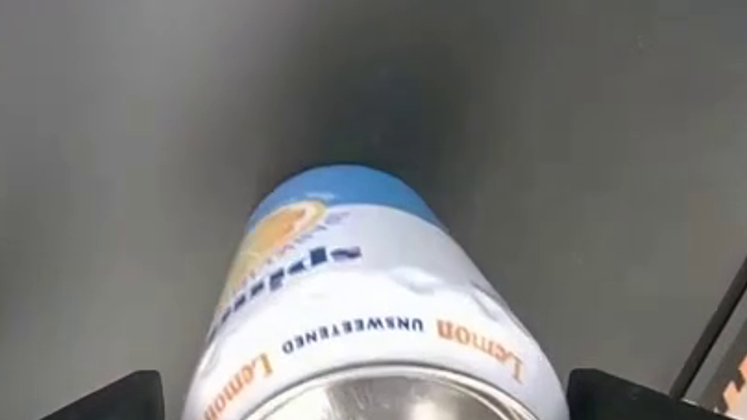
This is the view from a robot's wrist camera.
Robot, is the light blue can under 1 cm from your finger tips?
no
